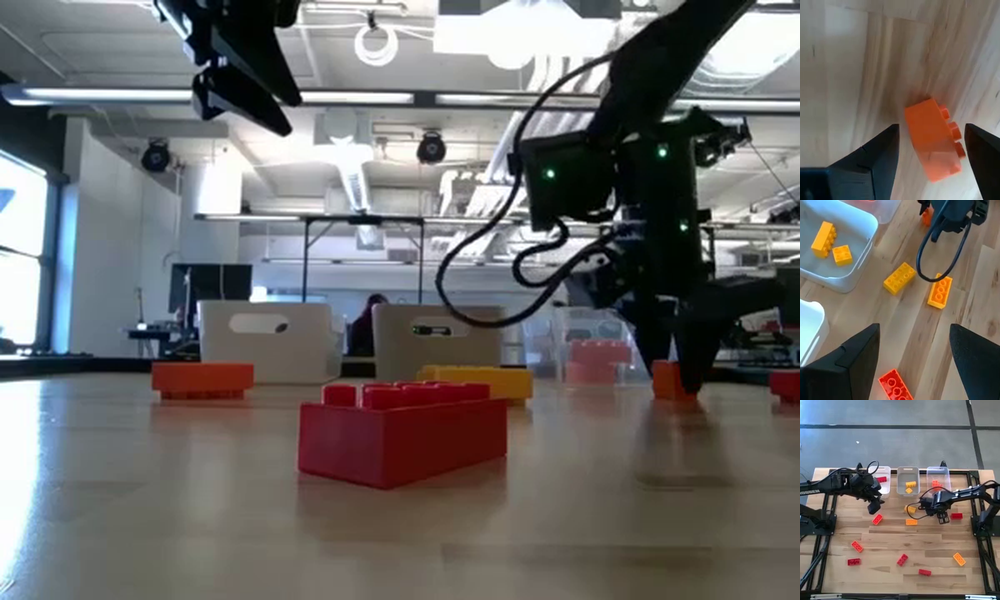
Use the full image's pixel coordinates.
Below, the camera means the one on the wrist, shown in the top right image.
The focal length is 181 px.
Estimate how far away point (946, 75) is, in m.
0.104
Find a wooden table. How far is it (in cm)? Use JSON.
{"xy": [809, 83], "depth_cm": 8.9}
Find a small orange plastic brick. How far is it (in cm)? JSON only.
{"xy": [933, 144], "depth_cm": 9.0}
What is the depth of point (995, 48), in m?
0.102
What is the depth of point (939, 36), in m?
0.091
